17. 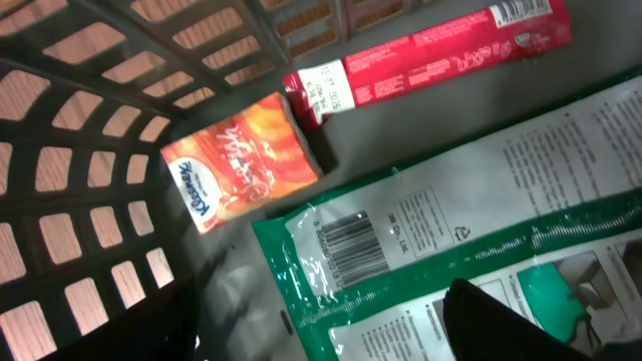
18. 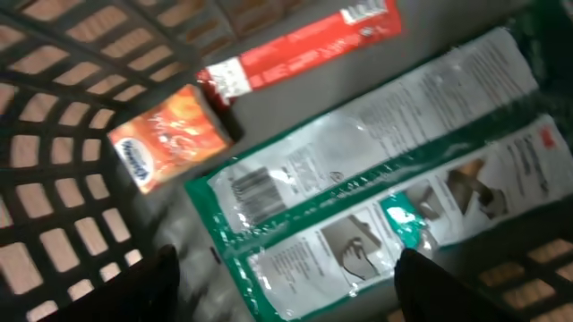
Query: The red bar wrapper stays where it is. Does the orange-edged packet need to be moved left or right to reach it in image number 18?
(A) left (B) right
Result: (B) right
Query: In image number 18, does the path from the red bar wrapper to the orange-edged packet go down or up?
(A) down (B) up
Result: (A) down
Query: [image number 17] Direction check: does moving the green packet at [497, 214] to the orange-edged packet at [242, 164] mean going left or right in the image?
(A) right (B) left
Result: (B) left
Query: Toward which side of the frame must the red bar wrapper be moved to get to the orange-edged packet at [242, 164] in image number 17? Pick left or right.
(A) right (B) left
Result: (B) left
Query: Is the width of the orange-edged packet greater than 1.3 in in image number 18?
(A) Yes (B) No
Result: (A) Yes
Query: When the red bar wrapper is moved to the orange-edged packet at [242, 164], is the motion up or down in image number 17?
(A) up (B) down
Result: (B) down
